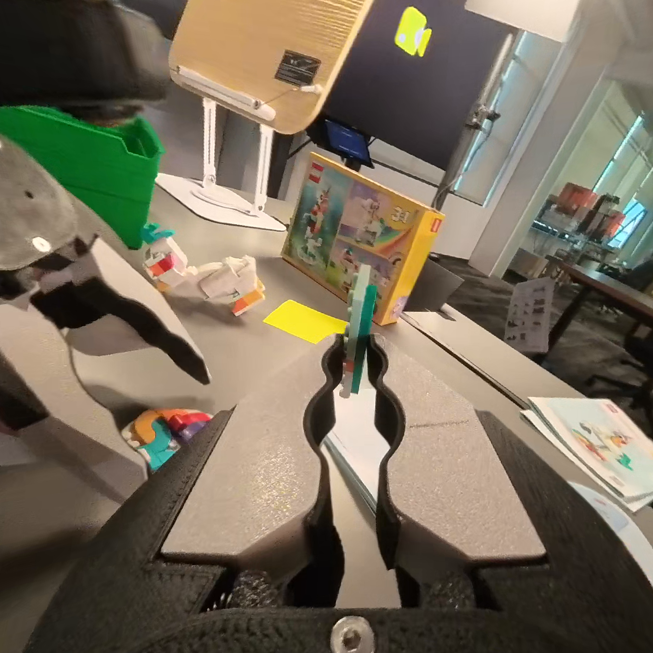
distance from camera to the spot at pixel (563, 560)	5.6 centimetres
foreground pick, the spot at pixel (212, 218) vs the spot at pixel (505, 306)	The spot at pixel (212, 218)
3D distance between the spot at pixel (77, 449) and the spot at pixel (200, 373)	10.1 centimetres
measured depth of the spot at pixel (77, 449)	15.1 centimetres
